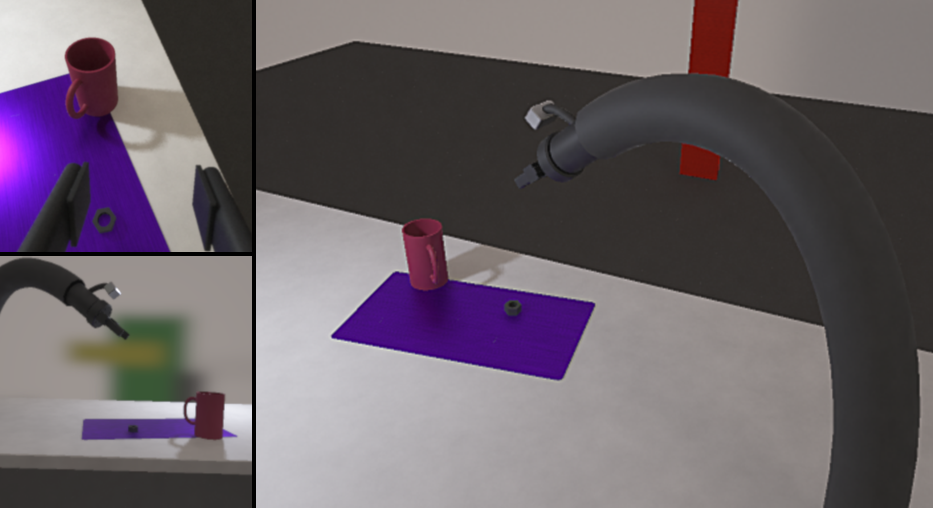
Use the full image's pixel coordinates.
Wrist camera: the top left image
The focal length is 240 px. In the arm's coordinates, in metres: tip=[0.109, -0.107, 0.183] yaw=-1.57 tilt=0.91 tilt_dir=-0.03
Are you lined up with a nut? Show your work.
Nut: at (97, 216)
Going straight down, the gripper lands at: (133, 239)
Offset right in the image ≈ -0.045 m
Offset up in the image ≈ 0.023 m
Image right, in the arm's axes = (cos(yaw), sin(yaw)) = (cos(-1.57), sin(-1.57)) = (0.001, -1.000)
Image up, in the arm's axes = (-sin(yaw), cos(yaw)) = (1.000, 0.001)
Move = offset right * image right + offset up * image up = -0.045 * (0.001, -1.000) + 0.023 * (1.000, 0.001) = (0.023, 0.045) m
Goal = tip + move = (0.109, -0.107) + (0.023, 0.045) = (0.132, -0.062) m
Distance to move = sqrt(0.023^2 + 0.045^2) = 0.051 m
Lined up (within 0.02 m)? 0.051 >= 0.02, so no
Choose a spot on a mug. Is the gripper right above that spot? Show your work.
Mug: at (92, 83)
Going straight down, the gripper lands at: (133, 239)
Offset right in the image ≈ -0.064 m
Offset up in the image ≈ 0.175 m
Image right, in the arm's axes = (cos(yaw), sin(yaw)) = (cos(-1.57), sin(-1.57)) = (0.001, -1.000)
Image up, in the arm's axes = (-sin(yaw), cos(yaw)) = (1.000, 0.001)
Move = offset right * image right + offset up * image up = -0.064 * (0.001, -1.000) + 0.175 * (1.000, 0.001) = (0.175, 0.064) m
Goal = tip + move = (0.109, -0.107) + (0.175, 0.064) = (0.284, -0.043) m
Distance to move = sqrt(0.175^2 + 0.064^2) = 0.186 m
Lined up (within 0.02 m)? 0.186 >= 0.02, so no
